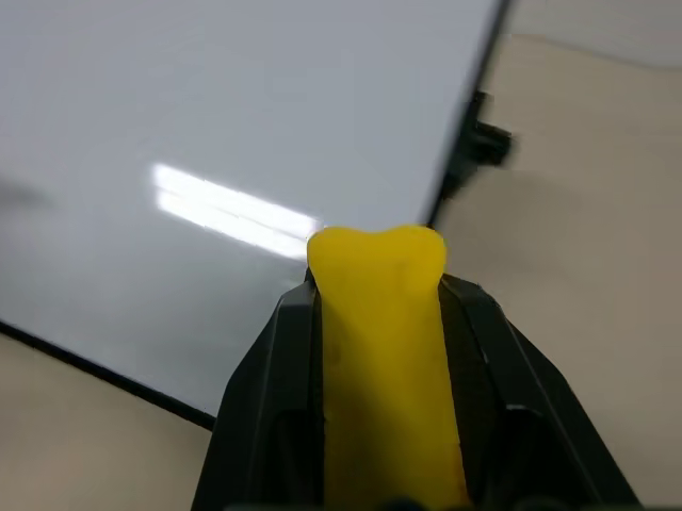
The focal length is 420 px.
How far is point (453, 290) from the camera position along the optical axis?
0.088 m

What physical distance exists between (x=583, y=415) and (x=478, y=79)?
11.3 centimetres

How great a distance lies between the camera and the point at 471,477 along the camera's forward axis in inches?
2.83

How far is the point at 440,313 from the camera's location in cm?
9.3

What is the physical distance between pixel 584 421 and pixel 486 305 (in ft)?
0.083

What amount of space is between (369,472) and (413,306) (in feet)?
0.114

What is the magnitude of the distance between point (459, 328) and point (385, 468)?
0.098ft

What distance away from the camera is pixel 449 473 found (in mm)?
76

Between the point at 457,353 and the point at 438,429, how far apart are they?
15mm

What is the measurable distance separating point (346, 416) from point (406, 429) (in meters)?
0.012

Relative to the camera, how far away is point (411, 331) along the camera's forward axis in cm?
9.0

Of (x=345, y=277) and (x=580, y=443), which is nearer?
(x=580, y=443)

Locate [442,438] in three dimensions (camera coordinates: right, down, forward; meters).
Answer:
(0.021, 0.035, 0.080)

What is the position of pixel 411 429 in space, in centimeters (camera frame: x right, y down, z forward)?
(1.5, 3.4, 8.1)

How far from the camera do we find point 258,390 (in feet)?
0.215

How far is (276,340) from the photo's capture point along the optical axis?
7.2 cm

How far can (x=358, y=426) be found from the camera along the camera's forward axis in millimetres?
83

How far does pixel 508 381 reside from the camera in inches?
2.56

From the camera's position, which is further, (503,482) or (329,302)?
(329,302)

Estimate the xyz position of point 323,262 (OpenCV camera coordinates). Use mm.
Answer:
(-3, 2, 97)

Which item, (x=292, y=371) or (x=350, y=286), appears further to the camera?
(x=350, y=286)
